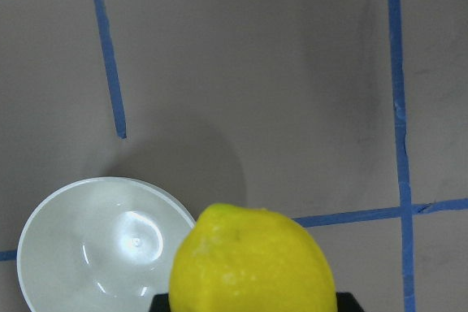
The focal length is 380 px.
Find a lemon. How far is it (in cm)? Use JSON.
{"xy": [252, 296], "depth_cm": 12.7}
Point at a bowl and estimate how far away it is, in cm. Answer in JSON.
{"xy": [98, 244], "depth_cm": 35.9}
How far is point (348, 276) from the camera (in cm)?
35.6
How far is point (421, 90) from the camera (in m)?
0.321
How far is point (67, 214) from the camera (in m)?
0.323
